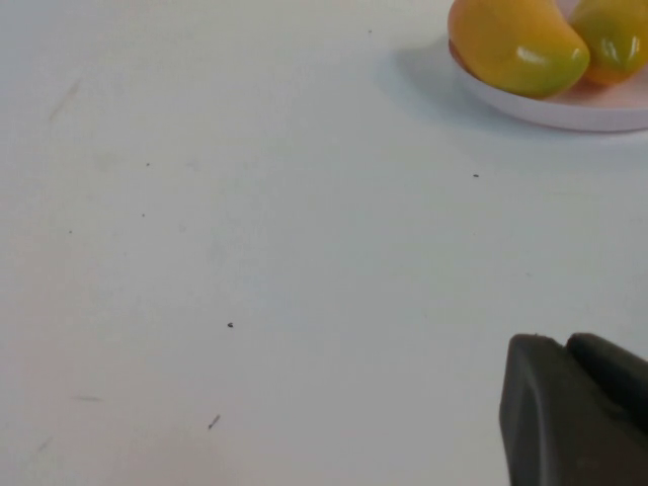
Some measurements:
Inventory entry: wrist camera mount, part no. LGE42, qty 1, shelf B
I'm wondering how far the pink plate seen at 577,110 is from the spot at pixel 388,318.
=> About 16.8 centimeters.
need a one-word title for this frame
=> Fruit
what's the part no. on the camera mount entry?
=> Part no. LGE42
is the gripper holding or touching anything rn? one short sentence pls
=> The gripper doesn't appear to be holding anything.
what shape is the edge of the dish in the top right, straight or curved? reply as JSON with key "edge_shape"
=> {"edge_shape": "curved"}
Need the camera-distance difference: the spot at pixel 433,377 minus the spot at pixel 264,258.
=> About -5.5 centimeters.
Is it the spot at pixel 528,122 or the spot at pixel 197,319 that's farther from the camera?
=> The spot at pixel 528,122.
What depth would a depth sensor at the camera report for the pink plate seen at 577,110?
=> About 32.4 centimeters.
